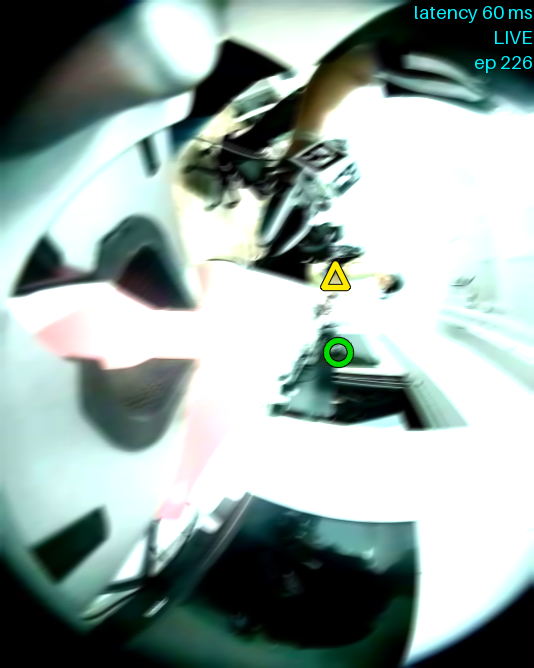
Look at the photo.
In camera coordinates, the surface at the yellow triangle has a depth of 132 cm.
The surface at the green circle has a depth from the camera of 89 cm.
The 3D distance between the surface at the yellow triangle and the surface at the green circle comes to 79 cm.
